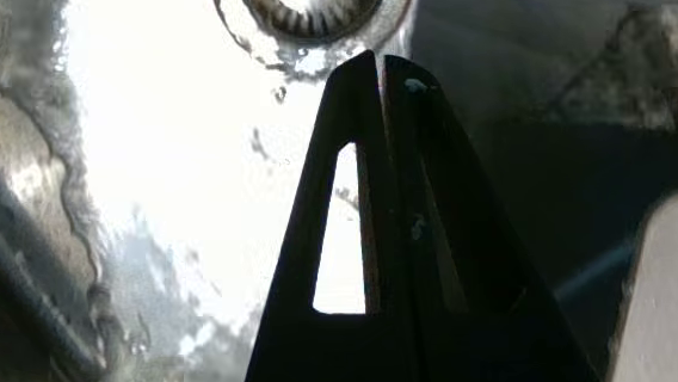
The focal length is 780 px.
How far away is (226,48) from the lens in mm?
440

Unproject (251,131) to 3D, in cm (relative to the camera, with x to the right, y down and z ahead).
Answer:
(-5.2, -3.6, 46.1)

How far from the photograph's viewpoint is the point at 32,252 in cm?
45.2

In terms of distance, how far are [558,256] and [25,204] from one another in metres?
0.334

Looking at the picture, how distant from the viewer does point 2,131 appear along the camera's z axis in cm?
43.2

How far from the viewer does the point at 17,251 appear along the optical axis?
44.9 cm

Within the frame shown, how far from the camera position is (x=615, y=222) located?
52.1 cm

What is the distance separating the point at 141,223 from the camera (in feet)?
1.521

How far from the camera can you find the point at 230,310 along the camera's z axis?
1.611 feet

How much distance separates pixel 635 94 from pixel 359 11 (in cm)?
19.4

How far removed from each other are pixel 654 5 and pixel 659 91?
56mm

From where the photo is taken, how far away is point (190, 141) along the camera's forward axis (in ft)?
1.491

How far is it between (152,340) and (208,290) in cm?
4.6

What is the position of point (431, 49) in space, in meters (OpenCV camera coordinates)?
(0.057, -0.087, 0.471)

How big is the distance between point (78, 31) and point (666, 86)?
14.53 inches

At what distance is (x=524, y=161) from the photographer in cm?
49.8

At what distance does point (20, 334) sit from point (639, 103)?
0.405 metres

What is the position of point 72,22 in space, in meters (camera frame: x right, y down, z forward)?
(-0.149, -0.094, 0.421)
